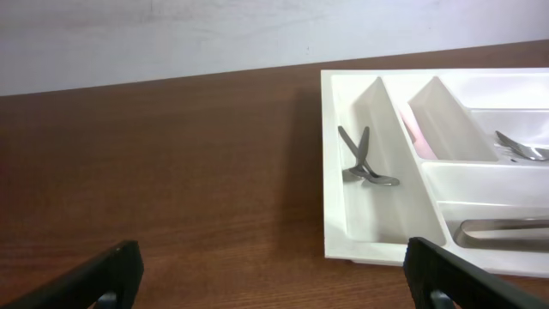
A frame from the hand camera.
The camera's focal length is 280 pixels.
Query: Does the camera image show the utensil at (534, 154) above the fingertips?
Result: Yep.
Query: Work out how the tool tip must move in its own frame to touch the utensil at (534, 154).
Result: Move the gripper 32.0 centimeters right, 7.6 centimeters down and 23.6 centimeters forward.
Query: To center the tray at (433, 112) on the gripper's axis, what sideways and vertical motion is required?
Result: The sideways and vertical offset from the gripper's axis to the tray at (433, 112) is 23.2 centimeters right and 5.0 centimeters down.
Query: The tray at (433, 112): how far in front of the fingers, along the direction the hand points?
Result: About 32.2 centimeters.
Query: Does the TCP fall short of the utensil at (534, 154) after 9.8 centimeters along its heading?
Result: yep
